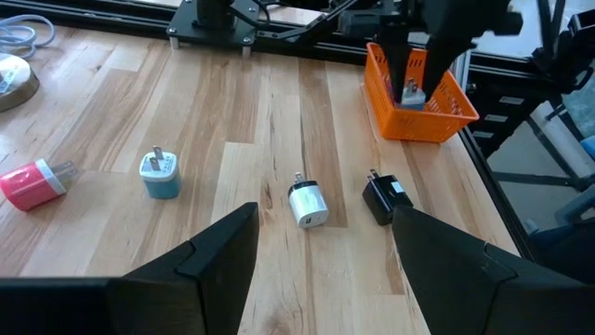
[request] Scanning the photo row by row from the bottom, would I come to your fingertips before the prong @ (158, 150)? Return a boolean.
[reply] True
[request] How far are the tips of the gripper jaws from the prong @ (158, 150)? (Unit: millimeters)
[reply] Roughly 208 mm
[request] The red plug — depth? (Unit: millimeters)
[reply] Roughly 245 mm
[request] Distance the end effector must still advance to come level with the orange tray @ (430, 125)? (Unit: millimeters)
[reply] Roughly 267 mm
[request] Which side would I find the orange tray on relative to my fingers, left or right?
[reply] Right
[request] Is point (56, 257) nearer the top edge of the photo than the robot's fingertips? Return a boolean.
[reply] False
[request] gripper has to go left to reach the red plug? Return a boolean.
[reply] True
